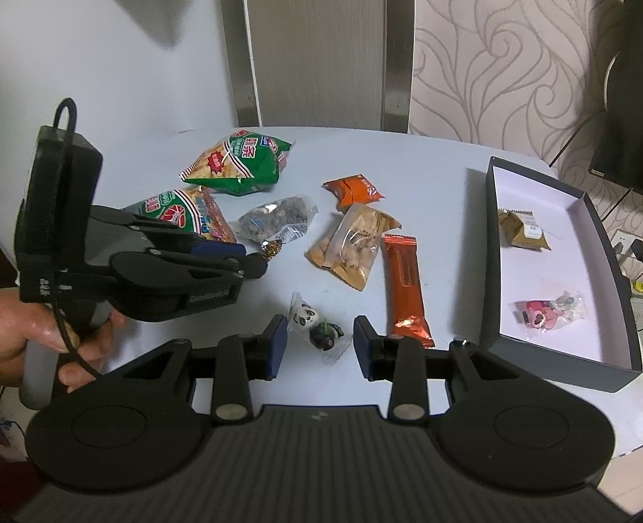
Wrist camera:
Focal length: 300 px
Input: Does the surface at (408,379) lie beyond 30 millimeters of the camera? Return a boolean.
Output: True
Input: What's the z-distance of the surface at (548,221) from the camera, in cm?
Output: In this image, the depth of the surface at (548,221) is roughly 32.4 centimeters.
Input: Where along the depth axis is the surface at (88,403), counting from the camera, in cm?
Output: The range from the camera to the surface at (88,403) is 4.6 centimeters.
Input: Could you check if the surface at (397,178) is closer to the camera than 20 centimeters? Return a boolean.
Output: False
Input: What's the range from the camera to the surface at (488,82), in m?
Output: In this image, the depth of the surface at (488,82) is roughly 0.492 meters.
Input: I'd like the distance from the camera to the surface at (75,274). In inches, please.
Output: The range from the camera to the surface at (75,274) is 4.1 inches.
